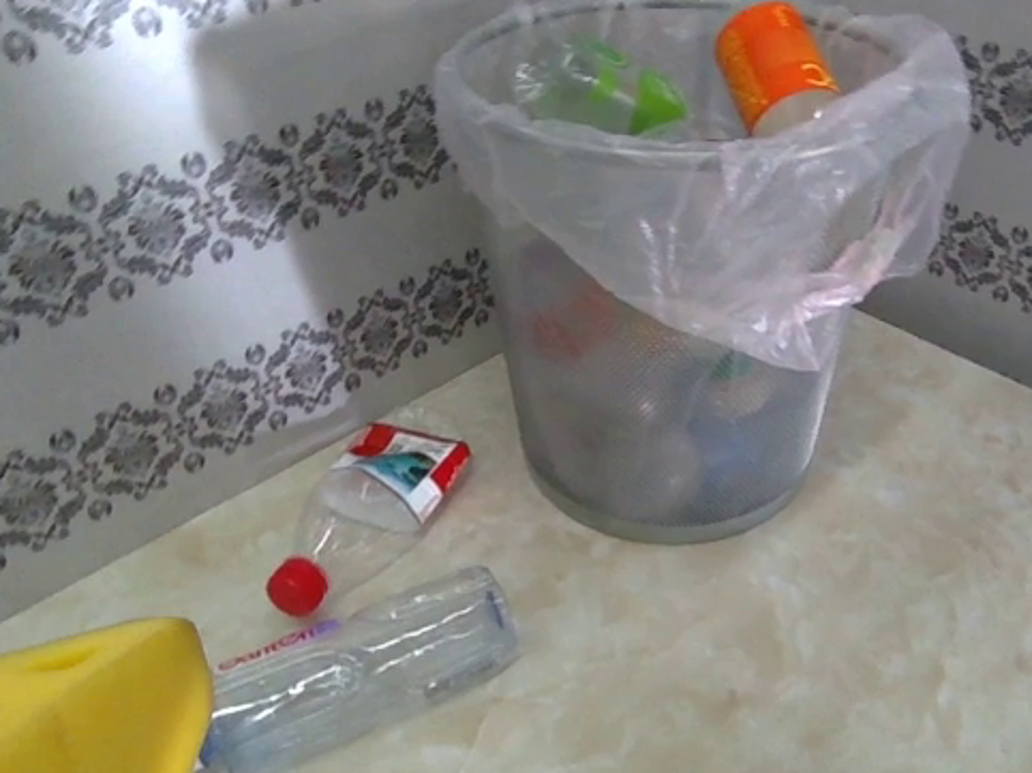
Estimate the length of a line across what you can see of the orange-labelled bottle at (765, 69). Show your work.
Real size ≈ 5.6 cm
Edges: (729, 88), (817, 44)
Apparent size = √((817 - 729)² + (88 - 44)²) = 98 px
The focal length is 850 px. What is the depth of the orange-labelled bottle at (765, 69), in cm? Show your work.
Depth = focal length · real size / apparent size = 850 · 5.6 / 98 = 48.6 cm
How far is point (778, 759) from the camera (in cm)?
43.3
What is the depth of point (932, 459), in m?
0.610
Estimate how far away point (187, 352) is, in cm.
51.9
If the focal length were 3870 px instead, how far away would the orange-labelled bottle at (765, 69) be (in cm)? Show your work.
Depth = focal length · real size / apparent size = 3870 · 5.6 / 98 = 221.1 cm
